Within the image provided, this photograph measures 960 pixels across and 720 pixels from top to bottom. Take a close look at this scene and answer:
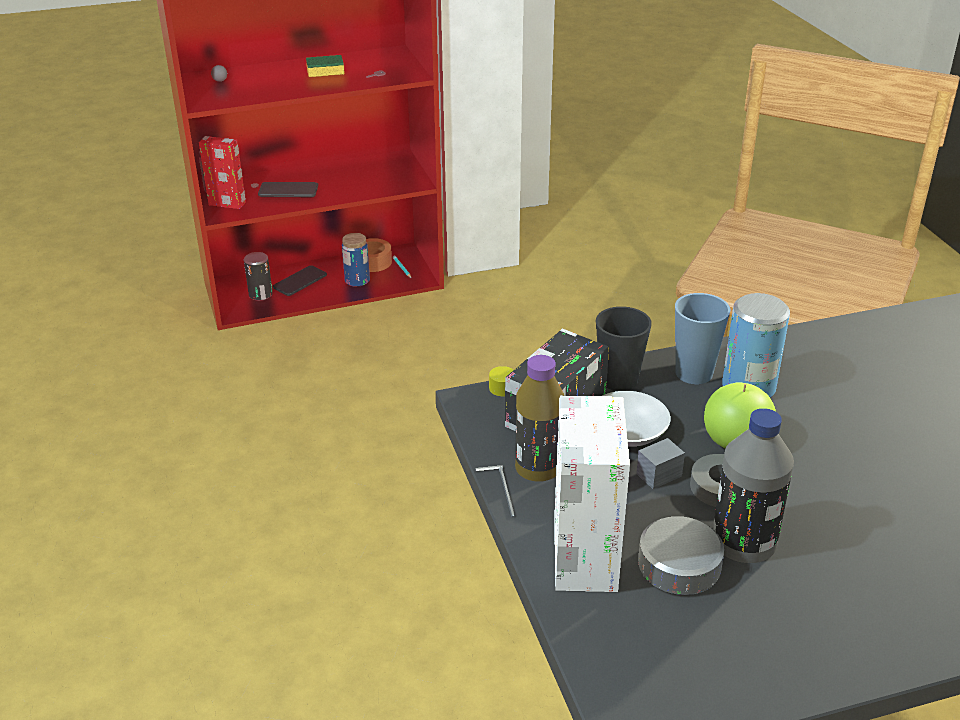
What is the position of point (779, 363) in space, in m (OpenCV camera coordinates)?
(0.362, 0.004, 1.403)

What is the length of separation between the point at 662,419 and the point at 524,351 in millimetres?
1667

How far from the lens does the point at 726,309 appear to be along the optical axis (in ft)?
4.660

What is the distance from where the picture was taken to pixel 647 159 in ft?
12.926

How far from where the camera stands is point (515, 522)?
125.7 cm

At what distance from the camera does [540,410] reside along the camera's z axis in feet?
4.104

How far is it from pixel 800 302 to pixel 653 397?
1094 millimetres

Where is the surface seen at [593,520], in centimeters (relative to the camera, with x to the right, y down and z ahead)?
(10.9, 15.4, 111.7)

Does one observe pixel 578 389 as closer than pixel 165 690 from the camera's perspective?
Yes

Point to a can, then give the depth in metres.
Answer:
(756,341), 1.369 metres

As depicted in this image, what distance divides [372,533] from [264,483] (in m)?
0.303

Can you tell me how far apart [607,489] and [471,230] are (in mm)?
2231

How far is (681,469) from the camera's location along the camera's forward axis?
130.9 cm

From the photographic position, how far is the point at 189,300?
127.62 inches

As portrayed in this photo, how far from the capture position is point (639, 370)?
1.439 m

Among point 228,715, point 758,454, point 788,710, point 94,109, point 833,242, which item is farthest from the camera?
point 94,109

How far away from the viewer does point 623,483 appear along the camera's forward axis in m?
1.088

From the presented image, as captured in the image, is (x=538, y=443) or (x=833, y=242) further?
(x=833, y=242)
